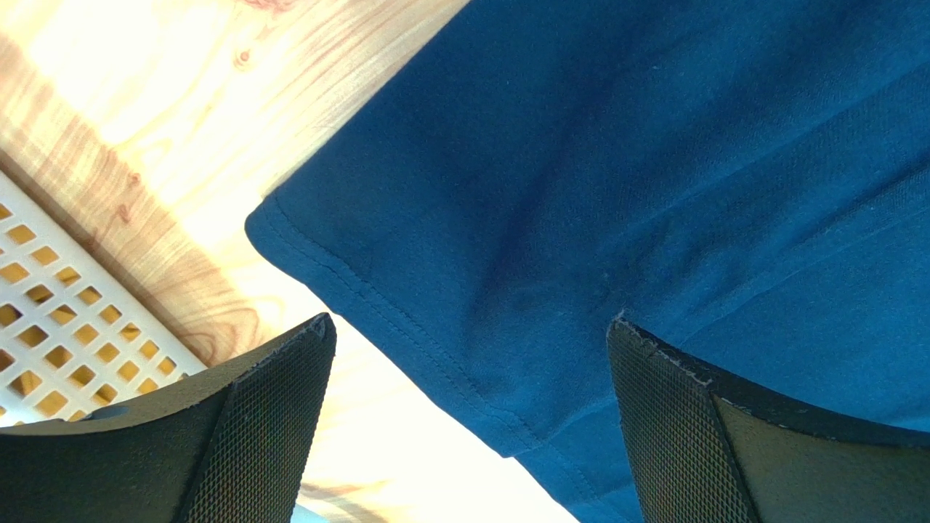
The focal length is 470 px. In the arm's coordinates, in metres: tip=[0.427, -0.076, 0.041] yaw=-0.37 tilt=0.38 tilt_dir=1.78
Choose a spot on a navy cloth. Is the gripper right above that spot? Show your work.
Navy cloth: at (647, 160)
Where the gripper would land: (486, 279)
Gap right in the image ≈ 0.047 m
Gap up in the image ≈ 0.048 m
Image right, in the arm's axes = (cos(yaw), sin(yaw)) = (cos(-0.37), sin(-0.37)) = (0.932, -0.362)
Image up, in the arm's axes = (-sin(yaw), cos(yaw)) = (0.362, 0.932)
Move = gap right × image right + gap up × image up = 0.047 × (0.932, -0.362) + 0.048 × (0.362, 0.932) = (0.061, 0.028) m
New position = tip + move = (0.427, -0.076) + (0.061, 0.028) = (0.488, -0.048) m
Length of the move = √(0.061² + 0.028²) = 0.067 m
Lined up (within 0.02 m)? 0.067 ≥ 0.02, so no
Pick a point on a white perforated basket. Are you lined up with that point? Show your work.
White perforated basket: at (91, 353)
Where the gripper would land: (486, 279)
Gap right in the image ≈ -0.146 m
Gap up in the image ≈ -0.030 m
Image right, in the arm's axes = (cos(yaw), sin(yaw)) = (cos(-0.37), sin(-0.37)) = (0.932, -0.362)
Image up, in the arm's axes = (-sin(yaw), cos(yaw)) = (0.362, 0.932)
Move = gap right × image right + gap up × image up = -0.146 × (0.932, -0.362) + (-0.030) × (0.362, 0.932) = (-0.147, 0.025) m
New position = tip + move = (0.427, -0.076) + (-0.147, 0.025) = (0.280, -0.051) m
Length of the move = √((-0.147)² + 0.025²) = 0.149 m
Lined up (within 0.02 m)? 0.149 ≥ 0.02, so no
